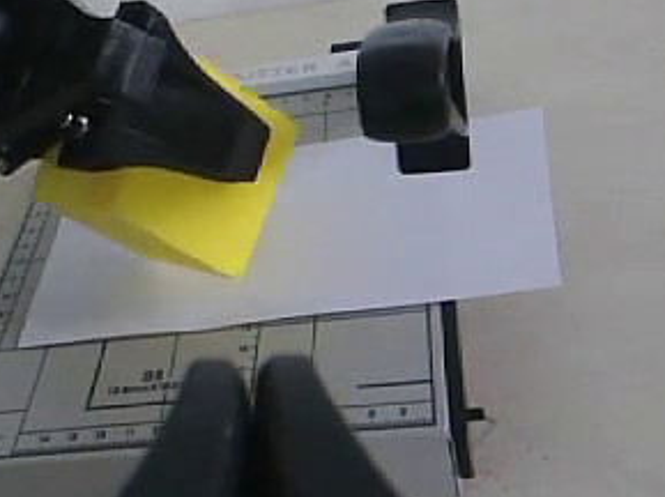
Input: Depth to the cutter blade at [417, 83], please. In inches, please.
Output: Depth: 8.7 inches.
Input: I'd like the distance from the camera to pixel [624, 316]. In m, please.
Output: I'd estimate 0.439 metres.
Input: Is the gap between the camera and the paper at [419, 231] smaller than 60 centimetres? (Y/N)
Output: Y
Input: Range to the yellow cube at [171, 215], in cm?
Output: The camera is 38.5 centimetres from the yellow cube at [171, 215].
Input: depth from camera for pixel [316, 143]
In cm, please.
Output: About 49.7 centimetres from the camera.
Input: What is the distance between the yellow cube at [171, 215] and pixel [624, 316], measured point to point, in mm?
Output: I get 176 millimetres.
